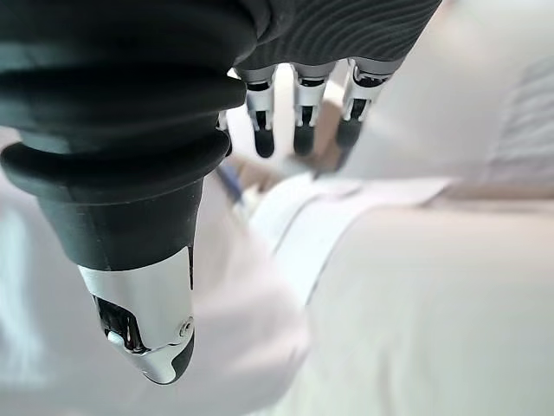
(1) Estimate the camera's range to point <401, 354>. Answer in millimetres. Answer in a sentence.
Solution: Seen from the camera, point <401, 354> lies at a depth of 362 mm.
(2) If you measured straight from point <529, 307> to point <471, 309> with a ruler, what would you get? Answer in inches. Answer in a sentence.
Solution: The Euclidean distance from point <529, 307> to point <471, 309> measures 2.1 in.
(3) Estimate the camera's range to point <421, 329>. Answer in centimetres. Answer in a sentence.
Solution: The estimated depth of point <421, 329> from the camera is 35.6 cm.
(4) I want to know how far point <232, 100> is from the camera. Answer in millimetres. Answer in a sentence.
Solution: The range from the camera to point <232, 100> is 68 mm.
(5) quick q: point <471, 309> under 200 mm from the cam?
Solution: no
